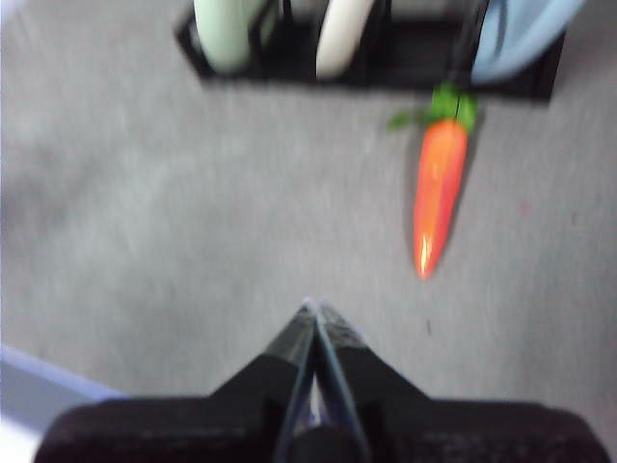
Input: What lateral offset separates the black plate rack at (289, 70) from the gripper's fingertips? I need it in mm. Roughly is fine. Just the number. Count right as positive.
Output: -29
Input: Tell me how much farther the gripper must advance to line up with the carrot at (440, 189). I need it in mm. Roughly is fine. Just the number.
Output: 233
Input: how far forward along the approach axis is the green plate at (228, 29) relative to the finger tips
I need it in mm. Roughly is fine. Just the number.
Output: 357
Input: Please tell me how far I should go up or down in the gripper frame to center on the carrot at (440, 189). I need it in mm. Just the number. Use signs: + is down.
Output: 27
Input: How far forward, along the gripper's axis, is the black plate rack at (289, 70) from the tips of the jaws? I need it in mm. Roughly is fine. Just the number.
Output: 410
